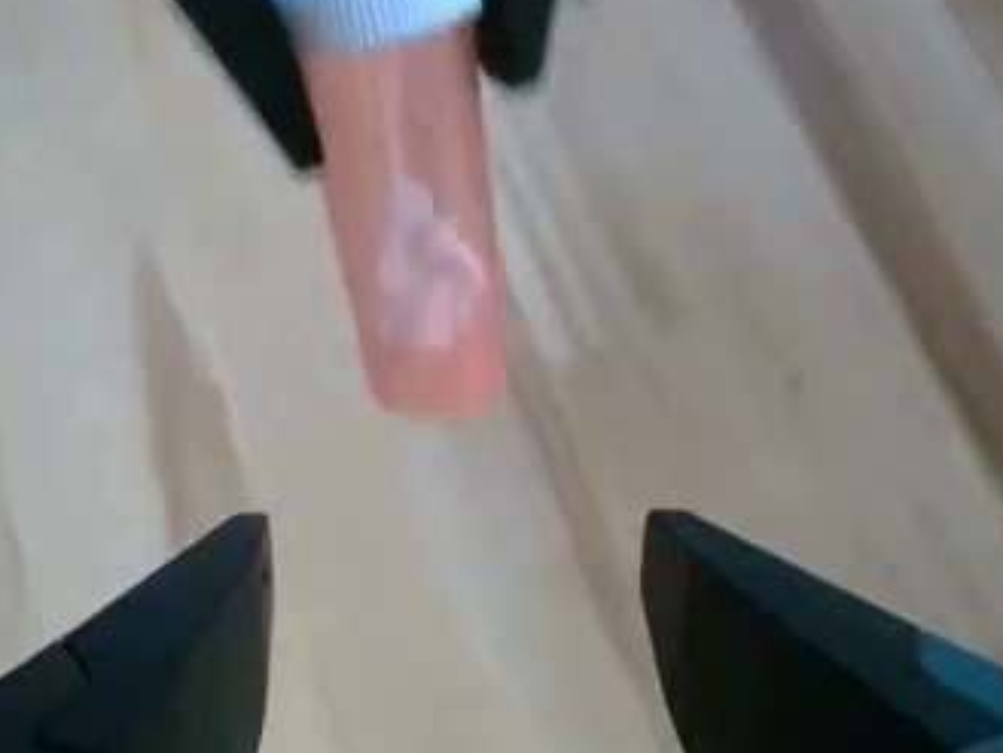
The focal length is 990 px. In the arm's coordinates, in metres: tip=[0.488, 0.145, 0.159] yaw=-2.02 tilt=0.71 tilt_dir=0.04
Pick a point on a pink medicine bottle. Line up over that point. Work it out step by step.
Pink medicine bottle: pixel (416, 230)
Where the gripper would land: (653, 604)
Offset right in the picture ≈ -0.008 m
Offset up in the picture ≈ 0.040 m
Picture right, in the arm's axes = (cos(yaw), sin(yaw)) = (cos(-2.02), sin(-2.02)) = (-0.434, -0.901)
Picture up, in the arm's axes = (-sin(yaw), cos(yaw)) = (0.901, -0.434)
Move = offset right × picture right + offset up × picture up = -0.008 × (-0.434, -0.901) + 0.040 × (0.901, -0.434) = (0.040, -0.010) m
Goal = tip + move = (0.488, 0.145) + (0.040, -0.010) = (0.528, 0.135) m
Distance to move = √(0.040² + (-0.010)²) = 0.041 m
Lined up before moving (within 0.02 m)? 0.041 ≥ 0.02, so no
